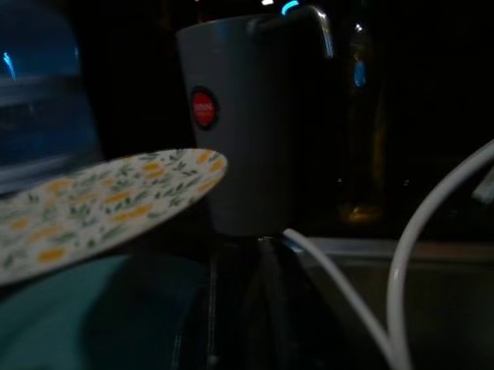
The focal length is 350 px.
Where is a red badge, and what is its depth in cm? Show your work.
Location: (203, 102)
Endpoints: (204, 88), (204, 129)
Apparent size = 129 - 88 = 41 px
True size: about 4.2 cm
Distance = focal length * true size / apparent size = 350 * 4.2 / 41 = 35.9 cm
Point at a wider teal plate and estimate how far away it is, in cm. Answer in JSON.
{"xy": [82, 341], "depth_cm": 25.4}
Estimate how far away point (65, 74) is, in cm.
46.1
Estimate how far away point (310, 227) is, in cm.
43.1
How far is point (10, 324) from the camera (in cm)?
26.7
